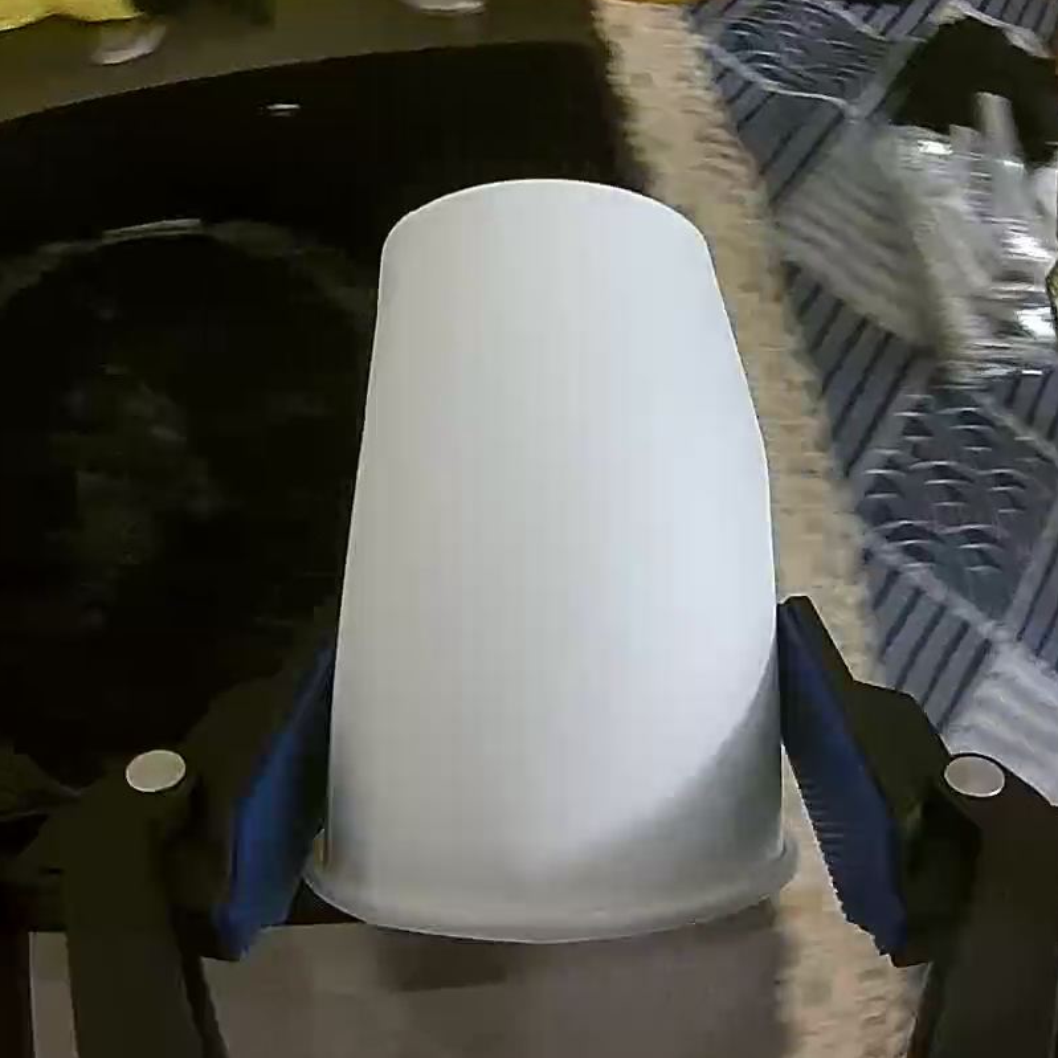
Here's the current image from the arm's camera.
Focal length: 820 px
> How wide is the white plastic cup near [556, 724], for grasping purposes? Use a full sentence.
The white plastic cup near [556, 724] is approximately 5.2 cm in width.
